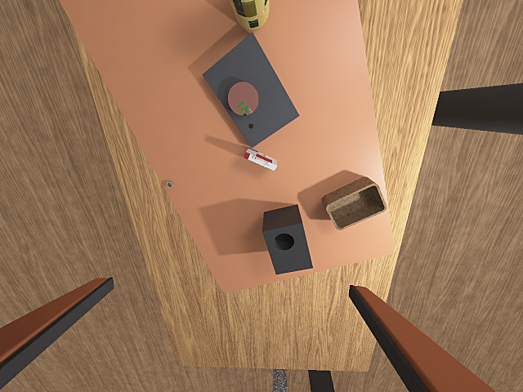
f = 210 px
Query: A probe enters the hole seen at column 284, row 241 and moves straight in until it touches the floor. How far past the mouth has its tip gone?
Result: 2.9 cm
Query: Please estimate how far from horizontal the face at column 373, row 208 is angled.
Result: 89°
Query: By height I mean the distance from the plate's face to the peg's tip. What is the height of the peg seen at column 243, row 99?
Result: 1.2 cm
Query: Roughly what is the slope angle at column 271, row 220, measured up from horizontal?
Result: 90°
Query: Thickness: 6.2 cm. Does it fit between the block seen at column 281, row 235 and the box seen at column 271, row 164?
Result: yes
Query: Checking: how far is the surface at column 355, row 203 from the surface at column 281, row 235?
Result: 16.7 cm
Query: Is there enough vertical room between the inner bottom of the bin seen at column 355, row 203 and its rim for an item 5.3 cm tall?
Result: no
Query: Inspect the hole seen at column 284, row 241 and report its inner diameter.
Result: 3.7 cm
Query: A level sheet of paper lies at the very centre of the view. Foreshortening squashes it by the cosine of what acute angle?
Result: 23°
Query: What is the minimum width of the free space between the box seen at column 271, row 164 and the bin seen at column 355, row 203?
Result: 12.2 cm
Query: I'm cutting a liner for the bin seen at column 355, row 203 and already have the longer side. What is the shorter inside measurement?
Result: 5.7 cm
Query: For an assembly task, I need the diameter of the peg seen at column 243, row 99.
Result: 5.1 cm
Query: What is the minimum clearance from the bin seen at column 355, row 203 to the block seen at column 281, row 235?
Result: 5.0 cm
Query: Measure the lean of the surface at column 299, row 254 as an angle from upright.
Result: 90°
